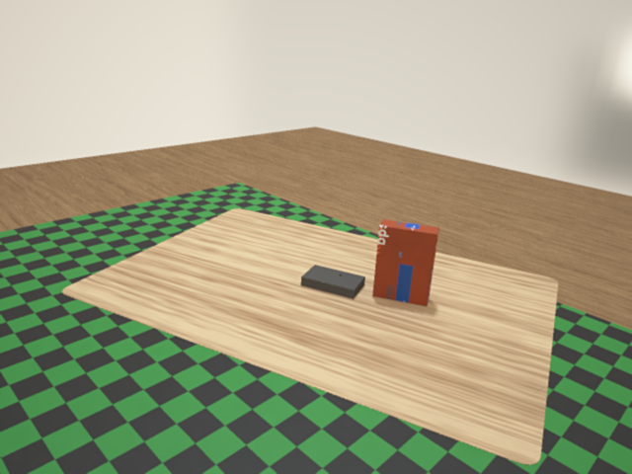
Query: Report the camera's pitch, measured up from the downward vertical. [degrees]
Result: 68 degrees
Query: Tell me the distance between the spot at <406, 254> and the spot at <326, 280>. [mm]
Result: 120 millimeters
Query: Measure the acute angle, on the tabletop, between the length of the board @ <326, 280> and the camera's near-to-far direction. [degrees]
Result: 66 degrees
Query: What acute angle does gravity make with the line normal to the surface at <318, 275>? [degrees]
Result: 1 degree
